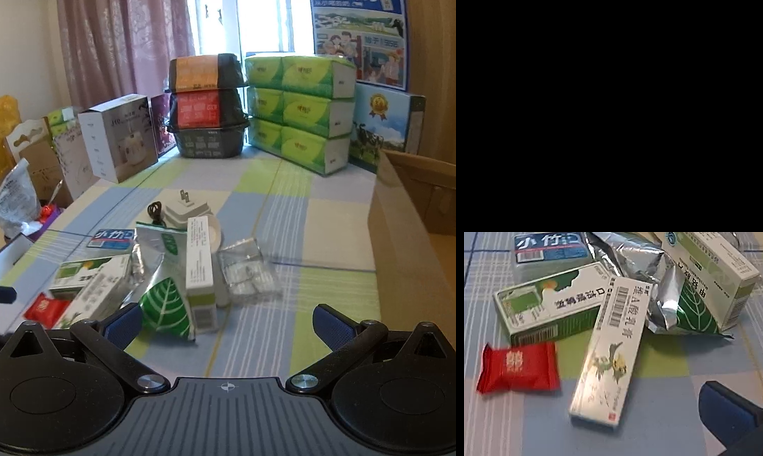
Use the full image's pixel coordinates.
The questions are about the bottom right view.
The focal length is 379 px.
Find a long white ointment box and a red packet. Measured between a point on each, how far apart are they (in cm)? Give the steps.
Long white ointment box: at (610, 358), depth ≈ 29.3 cm
Red packet: at (517, 366), depth ≈ 30.5 cm
Offset in the image plane ≈ 7.6 cm
Depth offset = 30.5 - 29.3 = 1.2 cm
Total distance = √(offset in the image plane² + depth offset²) = √(7.6² + 1.2²) = 7.7 cm
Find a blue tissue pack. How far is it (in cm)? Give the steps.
Pixel: (550, 246)
Edges: (513, 259), (587, 247)
Span in the image = √((587 - 513)² + (259 - 247)²) = 75 px
Actual span ≈ 8.0 cm
Depth = focal length × actual span / span in the image = 379 × 8.0 / 75 = 40.4 cm
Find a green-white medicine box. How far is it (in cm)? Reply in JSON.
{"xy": [554, 305], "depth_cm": 34.3}
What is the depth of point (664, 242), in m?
0.413
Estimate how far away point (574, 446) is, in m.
0.281
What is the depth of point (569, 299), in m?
0.349
